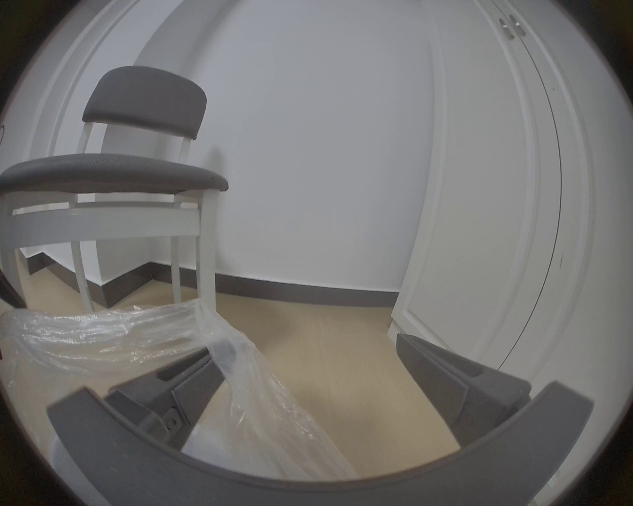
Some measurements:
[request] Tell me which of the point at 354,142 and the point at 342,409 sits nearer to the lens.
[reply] The point at 342,409.
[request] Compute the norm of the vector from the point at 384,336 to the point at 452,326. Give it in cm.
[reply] Roughly 31 cm.
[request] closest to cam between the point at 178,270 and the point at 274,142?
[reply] The point at 178,270 is the nearer one.
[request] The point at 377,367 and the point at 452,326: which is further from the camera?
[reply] I think the point at 377,367.
